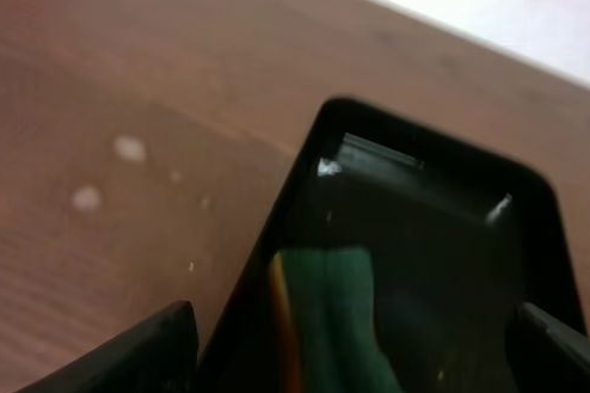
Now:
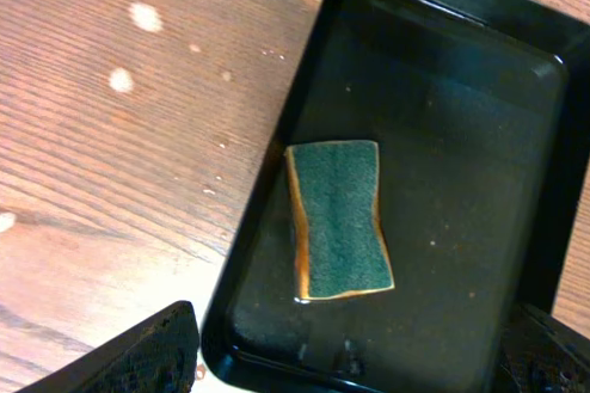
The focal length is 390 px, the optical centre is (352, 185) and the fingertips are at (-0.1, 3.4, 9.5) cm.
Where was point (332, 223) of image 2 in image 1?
[328, 337]
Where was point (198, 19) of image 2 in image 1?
[184, 156]
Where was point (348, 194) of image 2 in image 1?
[343, 302]
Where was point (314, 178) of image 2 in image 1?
[306, 286]
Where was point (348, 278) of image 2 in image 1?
out of view
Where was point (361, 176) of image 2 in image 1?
[356, 284]
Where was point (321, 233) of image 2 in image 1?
[316, 350]
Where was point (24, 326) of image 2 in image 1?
out of view
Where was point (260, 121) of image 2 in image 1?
[236, 244]
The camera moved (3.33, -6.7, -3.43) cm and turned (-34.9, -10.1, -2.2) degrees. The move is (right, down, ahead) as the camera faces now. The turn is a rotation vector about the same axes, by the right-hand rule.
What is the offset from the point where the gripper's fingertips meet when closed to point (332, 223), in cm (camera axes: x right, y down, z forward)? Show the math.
Match in image 1: (328, 337)
Lens distortion: small
With the camera's turn undone = (328, 337) rotated by (34.9, 10.1, 2.2) degrees = (398, 91)
Parallax in y = 91 - 223 = -132 px
Pixels from centre = 91 - 185 = -94 px
Depth = (focal length * move down - pixels from centre * move ahead) / parallax = (390 * (-6.7) - (-94) * (-3.43)) / (-132) = (-2613 - 322.42) / (-132) = -2935.42 / (-132) = 22.2 cm
Right of the camera = (x - centre x) * depth / focal length = (332 - 352) * 22.2 / 390 = -1.1 cm
Down from the camera = (y - centre y) * depth / focal length = (223 - 185) * 22.2 / 390 = 2.2 cm
From the fingertips = (right, down, depth) - fingertips = (-1.1, 2.2, 22.2) - (-0.1, 3.4, 9.5) = (-1.0, -1.2, 12.7) cm
Between the fingers? no
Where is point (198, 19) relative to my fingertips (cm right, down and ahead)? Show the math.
Match in image 1: (184, 156)
Lens distortion: small
With the camera's turn undone = (184, 156) rotated by (34.9, 10.1, 2.2) degrees = (235, -128)
Parallax in y = -128 - 19 = -147 px
Pixels from centre = -128 - 185 = -313 px
Depth = (focal length * move down - pixels from centre * move ahead) / parallax = (390 * (-6.7) - (-313) * (-3.43)) / (-147) = (-2613 - 1073.59) / (-147) = -3686.59 / (-147) = 25.1 cm
Right of the camera: about -10.0 cm
Down from the camera: about -10.8 cm
From the fingertips = (right, down, depth) - fingertips = (-10.0, -10.8, 25.1) - (-0.1, 3.4, 9.5) = (-9.9, -14.2, 15.6) cm
Between the fingers? no
